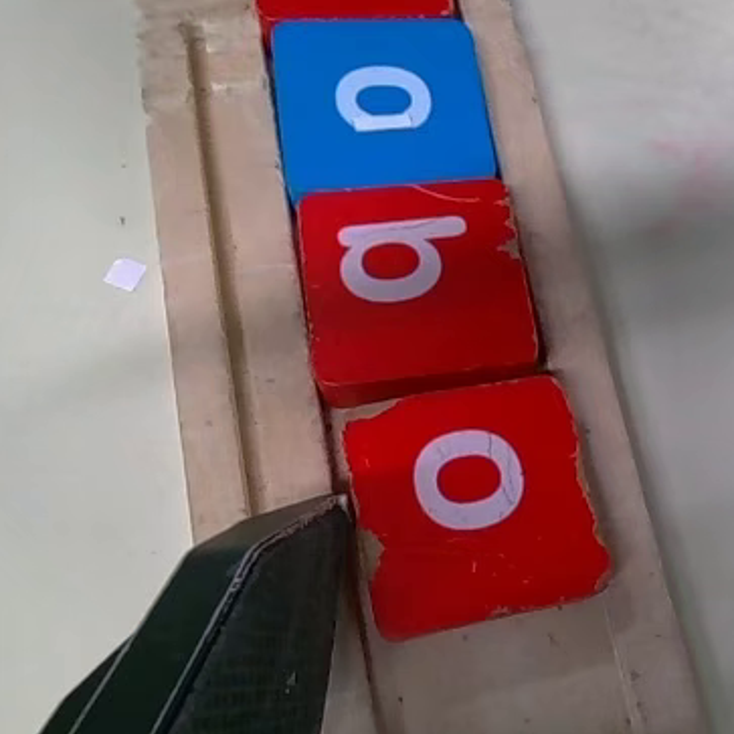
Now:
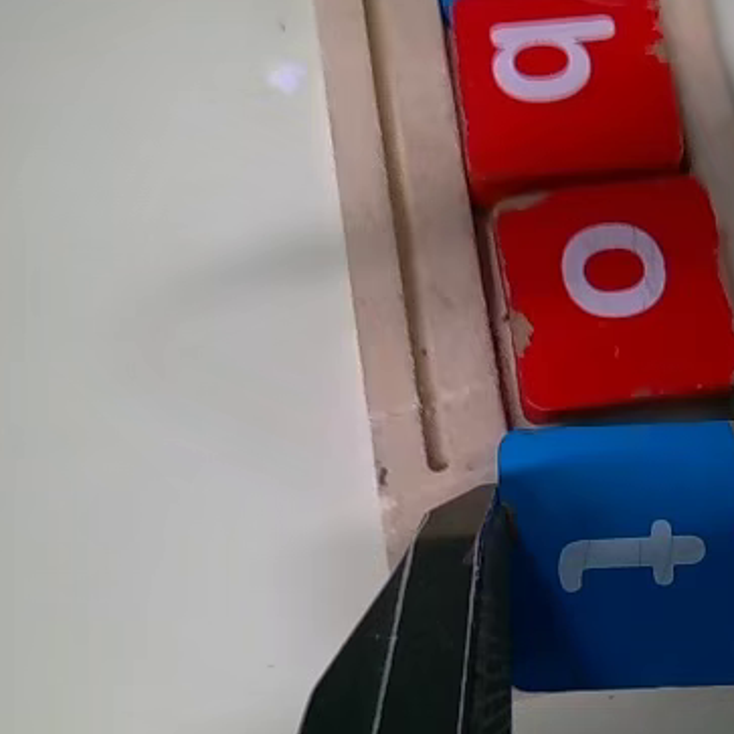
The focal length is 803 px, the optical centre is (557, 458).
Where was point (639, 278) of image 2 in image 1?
[496, 486]
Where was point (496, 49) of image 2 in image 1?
[343, 249]
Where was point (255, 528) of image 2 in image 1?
out of view
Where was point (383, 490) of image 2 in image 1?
hidden
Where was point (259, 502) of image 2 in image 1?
hidden
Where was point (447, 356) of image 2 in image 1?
hidden
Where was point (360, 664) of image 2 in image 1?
on the gripper
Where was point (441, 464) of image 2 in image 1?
hidden
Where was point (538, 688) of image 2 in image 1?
on the gripper
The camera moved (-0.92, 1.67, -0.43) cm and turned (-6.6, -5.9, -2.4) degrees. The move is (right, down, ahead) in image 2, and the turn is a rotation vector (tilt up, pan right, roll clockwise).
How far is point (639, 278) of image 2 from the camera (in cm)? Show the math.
In image 1: (496, 486)
Lens distortion: small
With the camera's turn undone = (496, 486) rotated by (6.6, 5.9, 2.4) degrees = (580, 392)
Parallax in y = 392 - 278 = 114 px
Pixels from centre = 392 - 458 = -66 px
Depth = (focal length · move down - pixels from centre · move ahead) / parallax = (803 · 1.67 - (-66) · (-0.43)) / 114 = (1341.01 - 28.38) / 114 = 1312.63 / 114 = 11.5 cm
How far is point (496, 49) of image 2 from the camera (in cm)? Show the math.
In image 1: (343, 249)
Lens distortion: small
With the camera's turn undone = (343, 249) rotated by (6.6, 5.9, 2.4) degrees = (434, 145)
Parallax in y = 145 - 49 = 96 px
Pixels from centre = 145 - 458 = -313 px
Depth = (focal length · move down - pixels from centre · move ahead) / parallax = (803 · 1.67 - (-313) · (-0.43)) / 96 = (1341.01 - 134.59) / 96 = 1206.42 / 96 = 12.6 cm
